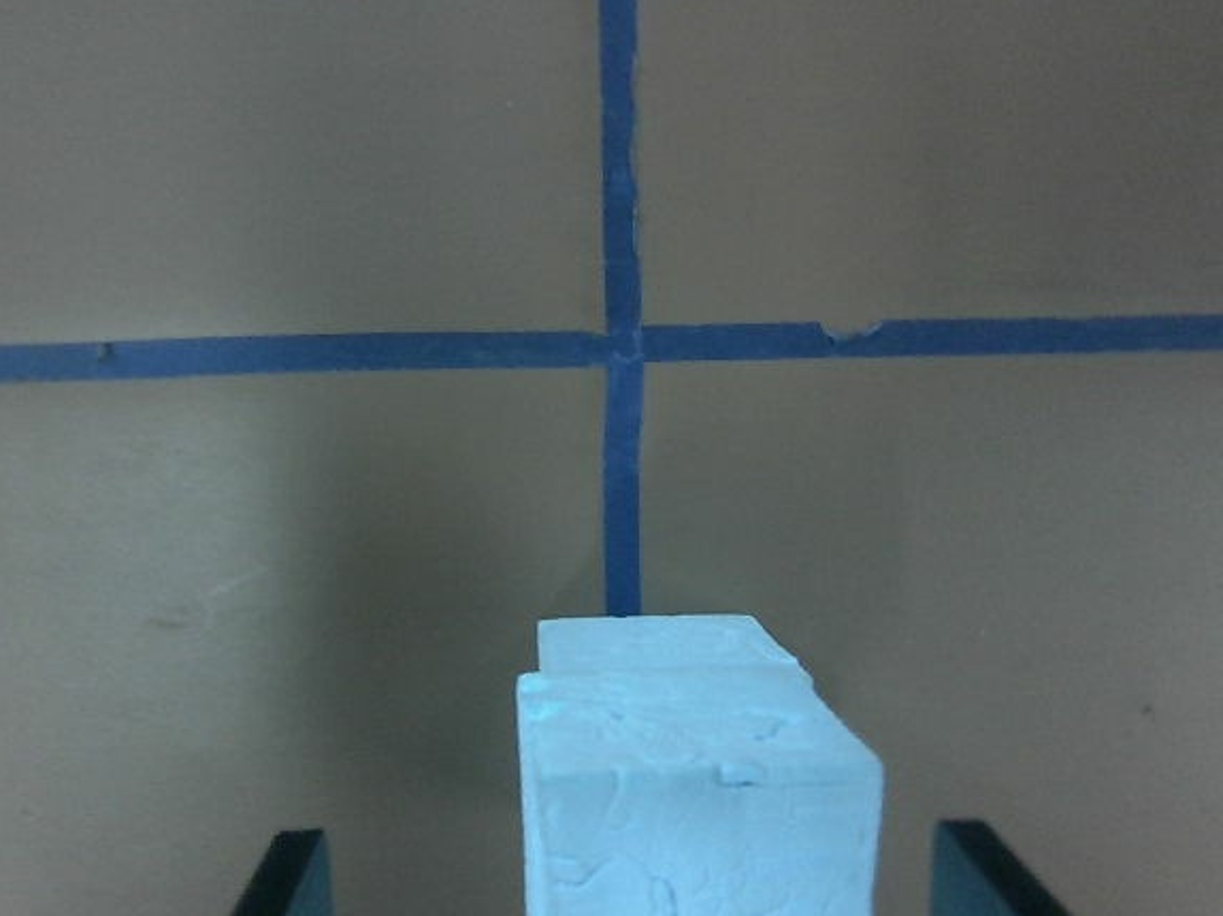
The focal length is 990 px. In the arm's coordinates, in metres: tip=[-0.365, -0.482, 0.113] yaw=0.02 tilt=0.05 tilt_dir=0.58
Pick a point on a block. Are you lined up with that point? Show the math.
Block: at (704, 804)
Where the gripper would land: (614, 809)
Gap right in the picture ≈ 0.016 m
Gap up in the picture ≈ 0.001 m
Picture right, in the arm's axes = (cos(yaw), sin(yaw)) = (cos(0.02), sin(0.02)) = (1.000, 0.020)
Picture up, in the arm's axes = (-sin(yaw), cos(yaw)) = (-0.020, 1.000)
Move = gap right * picture right + gap up * picture up = 0.016 * (1.000, 0.020) + 0.001 * (-0.020, 1.000) = (0.016, 0.001) m
Target = tip + move = (-0.365, -0.482) + (0.016, 0.001) = (-0.349, -0.481) m
Distance to move = sqrt(0.016^2 + 0.001^2) = 0.016 m
Lined up (within 0.02 m)? 0.016 < 0.02, so yes
